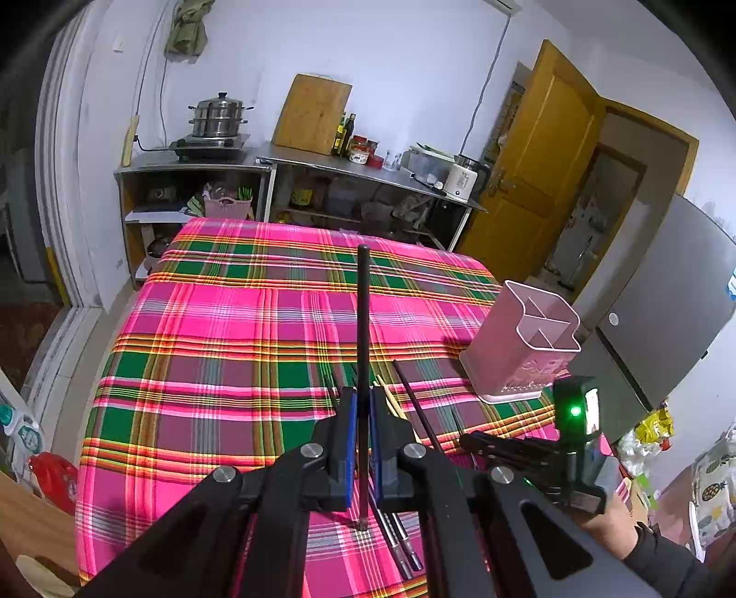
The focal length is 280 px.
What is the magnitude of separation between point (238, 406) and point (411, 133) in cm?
174.1

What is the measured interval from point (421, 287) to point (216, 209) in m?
1.014

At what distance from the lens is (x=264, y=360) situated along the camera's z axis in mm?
313

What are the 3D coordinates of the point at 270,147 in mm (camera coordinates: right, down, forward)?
(-484, -888, 1187)

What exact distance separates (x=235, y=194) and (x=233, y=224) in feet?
2.312

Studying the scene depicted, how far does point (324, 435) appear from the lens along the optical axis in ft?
0.294

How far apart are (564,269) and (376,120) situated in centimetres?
339.6

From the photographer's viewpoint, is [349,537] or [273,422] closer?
[349,537]

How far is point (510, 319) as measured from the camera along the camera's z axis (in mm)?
323

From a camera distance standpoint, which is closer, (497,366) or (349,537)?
(349,537)

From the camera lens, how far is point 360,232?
1576 millimetres

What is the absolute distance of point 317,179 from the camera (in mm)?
1403

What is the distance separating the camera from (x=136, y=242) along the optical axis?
1.052m

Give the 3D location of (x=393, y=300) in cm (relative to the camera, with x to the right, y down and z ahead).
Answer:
(4.8, -3.6, 47.3)

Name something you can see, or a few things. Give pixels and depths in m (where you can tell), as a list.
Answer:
- black chopstick (364, 313): 0.117 m
- steamer pot (219, 115): 0.874 m
- pink utensil basket (525, 341)
- plaid table (221, 322): 0.330 m
- fridge (667, 299)
- steel counter (322, 161): 1.162 m

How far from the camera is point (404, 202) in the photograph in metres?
1.600

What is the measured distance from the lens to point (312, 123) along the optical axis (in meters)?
1.227

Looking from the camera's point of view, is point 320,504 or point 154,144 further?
point 154,144
